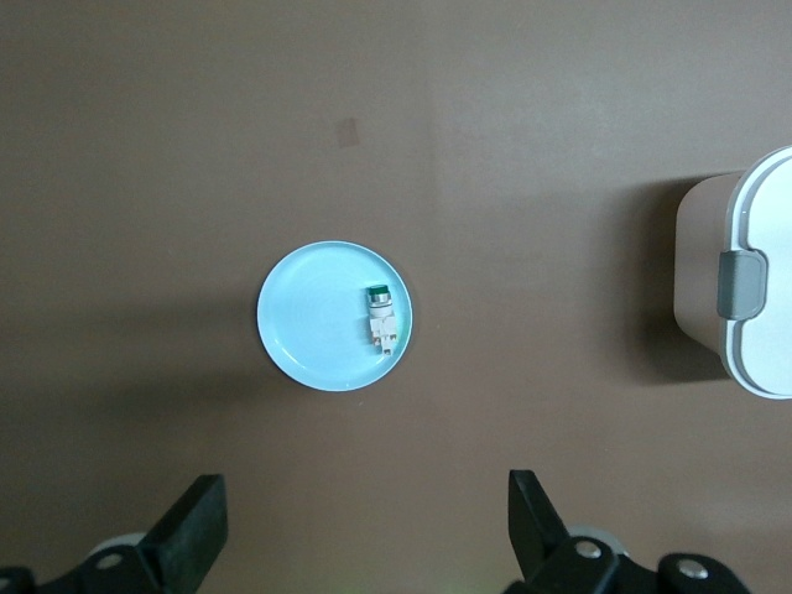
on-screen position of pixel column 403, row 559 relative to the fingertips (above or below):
below
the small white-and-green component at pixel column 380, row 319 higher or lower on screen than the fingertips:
higher
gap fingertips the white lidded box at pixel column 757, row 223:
44.4cm
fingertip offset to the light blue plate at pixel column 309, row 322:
left 10.1cm, then up 0.0cm, then forward 42.5cm
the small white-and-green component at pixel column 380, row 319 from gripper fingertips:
39.5cm
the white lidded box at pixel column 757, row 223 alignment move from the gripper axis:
right 33.2cm, then up 11.0cm
